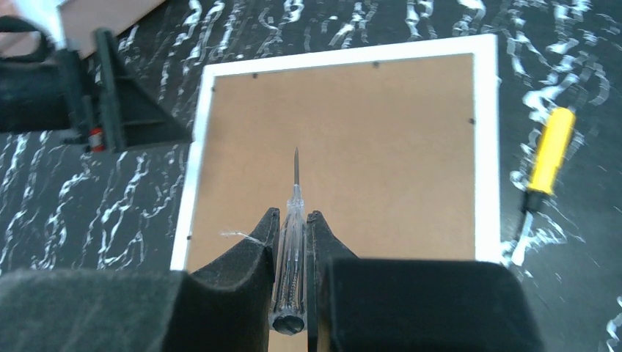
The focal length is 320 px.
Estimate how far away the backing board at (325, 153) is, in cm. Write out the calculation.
Real span ≈ 34.4 cm
Endpoints: (189, 158), (498, 147)
Span in the image = √((498 − 189)² + (158 − 147)²) = 309 px
Distance = focal length × real span ÷ span in the image = 320 × 34.4 ÷ 309 = 35.6 cm
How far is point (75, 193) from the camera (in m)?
0.488
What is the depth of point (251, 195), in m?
0.363
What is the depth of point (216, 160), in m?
0.389
